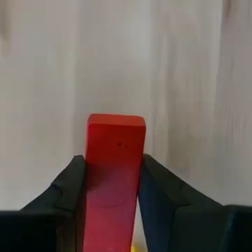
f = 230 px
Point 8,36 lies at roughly 5.4 in from the camera.
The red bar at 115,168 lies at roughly 3.7 in from the camera.
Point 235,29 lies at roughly 6.0 in from the camera.
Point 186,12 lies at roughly 5.9 in from the camera.
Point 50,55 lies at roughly 5.5 in from the camera.
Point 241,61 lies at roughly 6.1 in from the camera.
